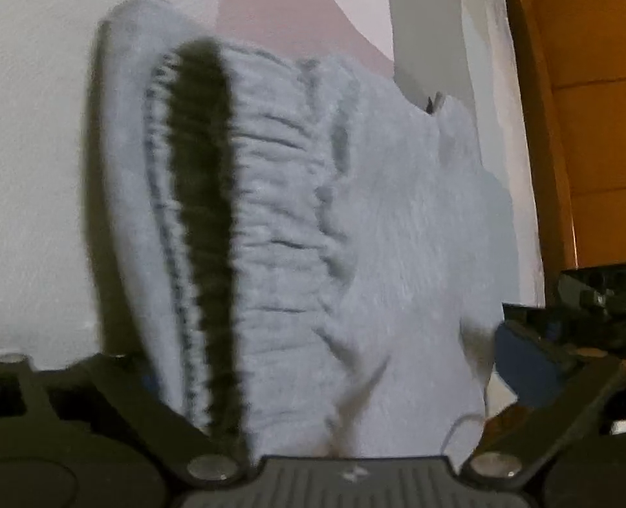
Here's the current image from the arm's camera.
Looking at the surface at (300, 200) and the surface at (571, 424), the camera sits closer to the surface at (571, 424).
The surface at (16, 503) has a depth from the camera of 2 inches.
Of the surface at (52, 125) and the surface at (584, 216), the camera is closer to the surface at (52, 125).
